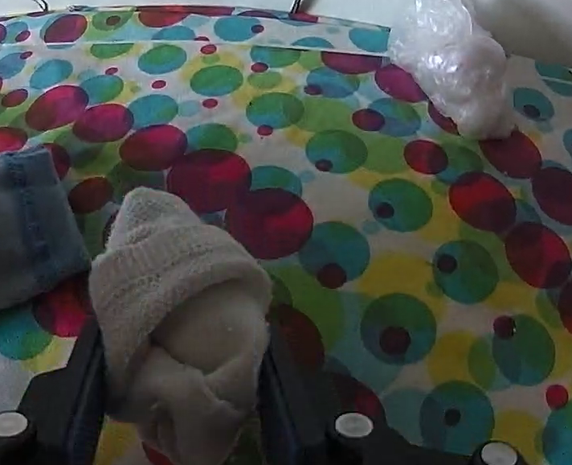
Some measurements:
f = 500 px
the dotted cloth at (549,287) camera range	159 mm.
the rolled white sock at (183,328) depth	104 mm.
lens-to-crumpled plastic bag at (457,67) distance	182 mm.
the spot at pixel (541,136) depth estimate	203 mm.
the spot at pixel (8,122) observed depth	204 mm.
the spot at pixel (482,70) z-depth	180 mm.
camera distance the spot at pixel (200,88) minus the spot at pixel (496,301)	59 mm.
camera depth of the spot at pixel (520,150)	198 mm.
